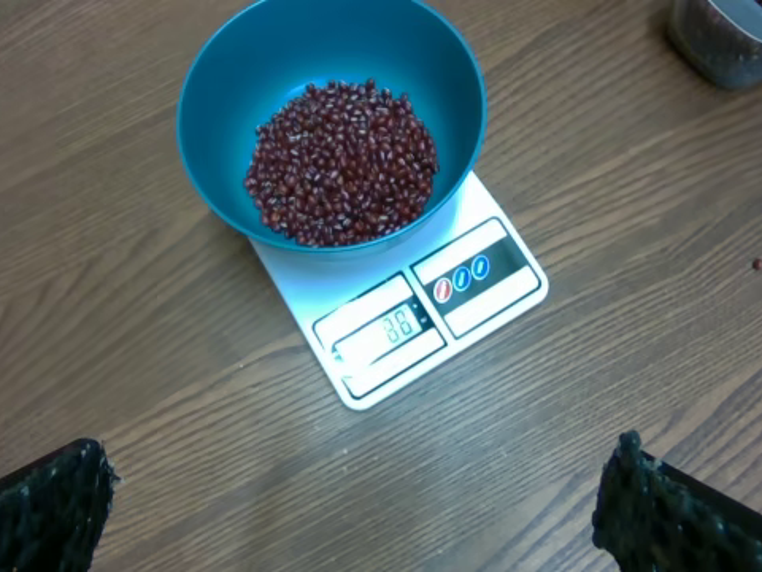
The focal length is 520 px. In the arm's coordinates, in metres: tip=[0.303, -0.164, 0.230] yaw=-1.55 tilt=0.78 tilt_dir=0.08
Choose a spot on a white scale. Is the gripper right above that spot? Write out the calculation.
White scale: pixel (397, 307)
Spot straight below the gripper: (378, 462)
Offset right in the picture ≈ 0.012 m
Offset up in the picture ≈ 0.094 m
Picture right, in the arm's axes = (cos(yaw), sin(yaw)) = (cos(-1.55), sin(-1.55)) = (0.021, -1.000)
Picture up, in the arm's axes = (-sin(yaw), cos(yaw)) = (1.000, 0.021)
Move = offset right × picture right + offset up × picture up = 0.012 × (0.021, -1.000) + 0.094 × (1.000, 0.021) = (0.094, -0.010) m
New position = tip + move = (0.303, -0.164) + (0.094, -0.010) = (0.397, -0.174) m
Distance to move = √(0.094² + (-0.010)²) = 0.095 m
Lined up (within 0.02 m)? 0.095 ≥ 0.02, so no
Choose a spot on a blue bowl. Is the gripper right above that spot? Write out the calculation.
Blue bowl: pixel (291, 45)
Spot straight below the gripper: (378, 462)
Offset right in the picture ≈ -0.055 m
Offset up in the picture ≈ 0.249 m
Picture right, in the arm's axes = (cos(yaw), sin(yaw)) = (cos(-1.55), sin(-1.55)) = (0.021, -1.000)
Picture up, in the arm's axes = (-sin(yaw), cos(yaw)) = (1.000, 0.021)
Move = offset right × picture right + offset up × picture up = -0.055 × (0.021, -1.000) + 0.249 × (1.000, 0.021) = (0.248, 0.060) m
New position = tip + move = (0.303, -0.164) + (0.248, 0.060) = (0.551, -0.104) m
Distance to move = √(0.248² + 0.060²) = 0.255 m
Lined up (within 0.02 m)? 0.255 ≥ 0.02, so no
